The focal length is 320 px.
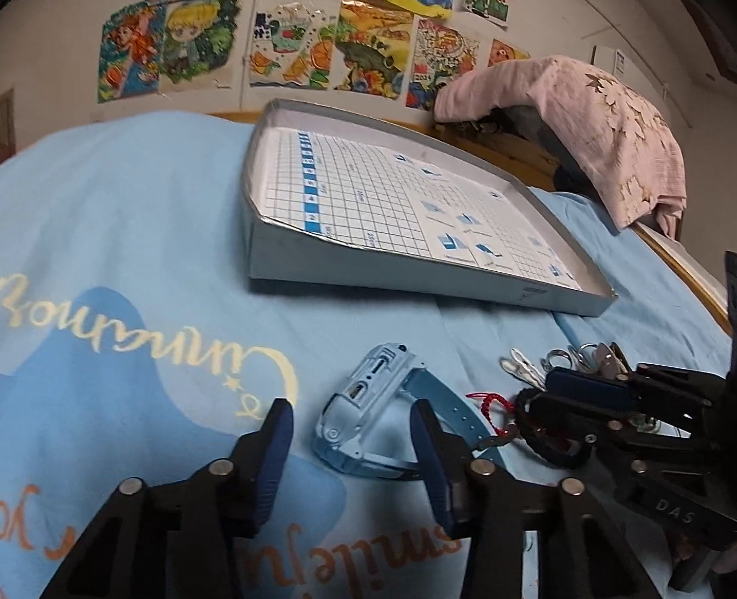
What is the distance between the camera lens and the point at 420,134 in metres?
0.347

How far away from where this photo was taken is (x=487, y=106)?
0.713m

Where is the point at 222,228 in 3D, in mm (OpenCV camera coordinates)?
(-87, -45, 173)

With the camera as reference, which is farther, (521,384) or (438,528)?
(521,384)

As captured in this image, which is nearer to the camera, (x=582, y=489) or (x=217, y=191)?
(x=582, y=489)

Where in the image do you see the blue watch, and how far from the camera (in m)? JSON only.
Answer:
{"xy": [356, 422], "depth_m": 0.099}

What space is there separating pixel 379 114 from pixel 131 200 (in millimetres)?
1052

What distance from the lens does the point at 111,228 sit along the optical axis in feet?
0.420

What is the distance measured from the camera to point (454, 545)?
90 mm

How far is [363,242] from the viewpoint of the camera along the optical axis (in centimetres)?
20.8

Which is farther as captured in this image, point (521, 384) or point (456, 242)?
point (456, 242)

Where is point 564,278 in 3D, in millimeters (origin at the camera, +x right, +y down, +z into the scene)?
(211, -27, 295)

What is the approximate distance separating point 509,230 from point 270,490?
0.325 meters

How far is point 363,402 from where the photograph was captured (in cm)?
10.2

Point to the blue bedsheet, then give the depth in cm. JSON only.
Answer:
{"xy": [99, 225], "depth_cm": 12.3}

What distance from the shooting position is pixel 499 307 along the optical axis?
222 millimetres

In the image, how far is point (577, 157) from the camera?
1.583ft

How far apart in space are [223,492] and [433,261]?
14.4cm

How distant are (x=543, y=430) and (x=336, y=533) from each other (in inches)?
4.17
